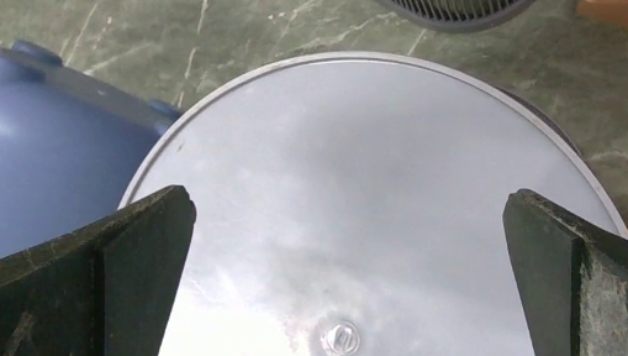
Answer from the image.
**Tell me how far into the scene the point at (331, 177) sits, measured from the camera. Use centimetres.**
18.1

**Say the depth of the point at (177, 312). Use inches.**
8.0

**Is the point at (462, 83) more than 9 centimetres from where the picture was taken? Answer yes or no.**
Yes.

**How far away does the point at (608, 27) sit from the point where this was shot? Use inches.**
15.0

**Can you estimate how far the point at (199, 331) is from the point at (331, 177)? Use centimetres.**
7.4

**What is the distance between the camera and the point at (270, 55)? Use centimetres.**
47.9

